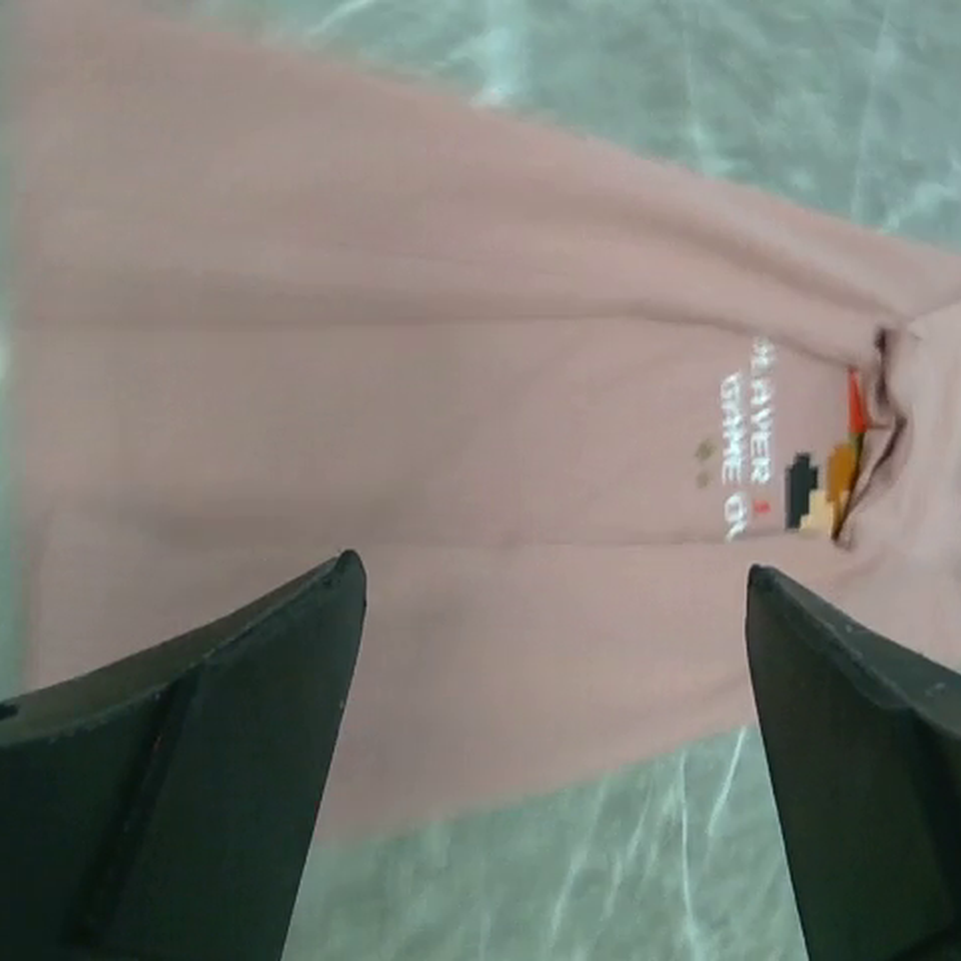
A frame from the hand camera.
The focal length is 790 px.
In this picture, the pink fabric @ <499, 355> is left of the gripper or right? left
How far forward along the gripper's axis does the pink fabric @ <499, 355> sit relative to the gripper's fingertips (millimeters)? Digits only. 153
